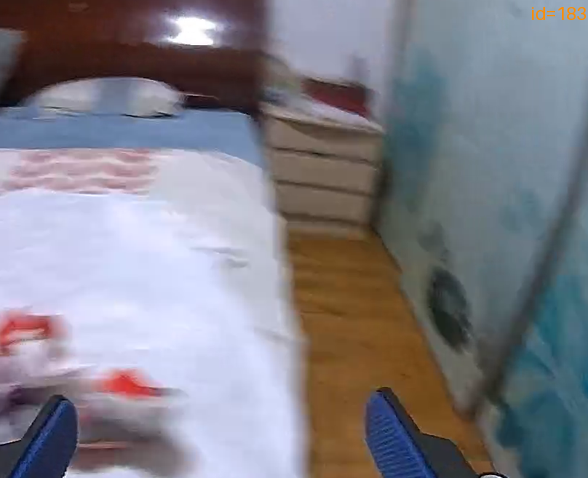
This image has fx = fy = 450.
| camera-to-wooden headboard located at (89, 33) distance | 166cm |
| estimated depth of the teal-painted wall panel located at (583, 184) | 78cm |
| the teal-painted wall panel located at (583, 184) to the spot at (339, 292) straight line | 93cm |
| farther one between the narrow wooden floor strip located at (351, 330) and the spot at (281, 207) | the spot at (281, 207) |
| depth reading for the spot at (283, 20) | 187cm |
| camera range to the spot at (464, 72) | 129cm |
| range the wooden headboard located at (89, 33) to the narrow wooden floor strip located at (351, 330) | 161cm |
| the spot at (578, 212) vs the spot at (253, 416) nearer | the spot at (253, 416) |
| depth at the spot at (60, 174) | 87cm |
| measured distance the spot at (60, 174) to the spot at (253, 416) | 75cm |
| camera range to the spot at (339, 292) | 153cm |
